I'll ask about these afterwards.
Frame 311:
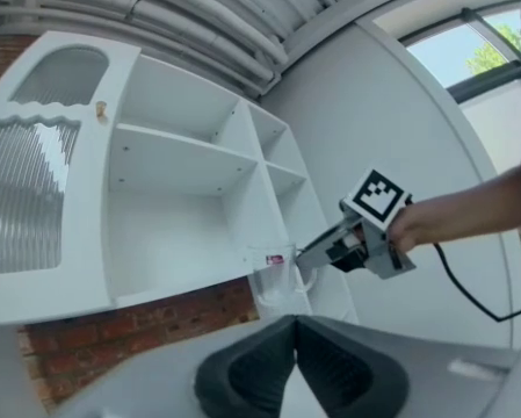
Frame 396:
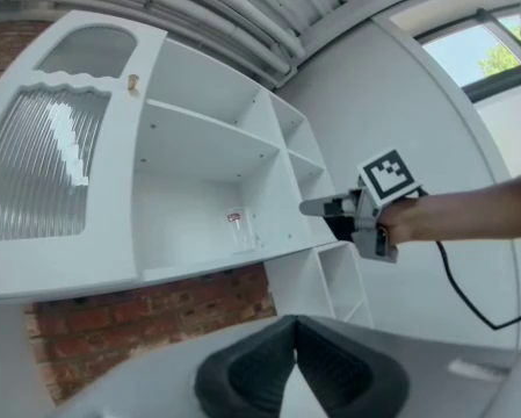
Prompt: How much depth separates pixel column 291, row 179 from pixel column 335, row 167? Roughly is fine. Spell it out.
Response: Forty-eight centimetres

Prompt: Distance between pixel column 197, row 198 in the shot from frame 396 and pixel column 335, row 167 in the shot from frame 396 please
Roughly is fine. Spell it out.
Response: Eighty-two centimetres

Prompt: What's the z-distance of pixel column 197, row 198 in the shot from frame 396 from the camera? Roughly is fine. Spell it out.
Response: Fifty-seven centimetres

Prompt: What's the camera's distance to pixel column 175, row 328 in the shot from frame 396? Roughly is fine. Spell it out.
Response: Forty-three centimetres

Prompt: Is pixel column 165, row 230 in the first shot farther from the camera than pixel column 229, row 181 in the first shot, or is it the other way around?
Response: Pixel column 229, row 181 in the first shot

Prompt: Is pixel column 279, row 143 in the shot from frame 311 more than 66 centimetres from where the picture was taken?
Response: Yes

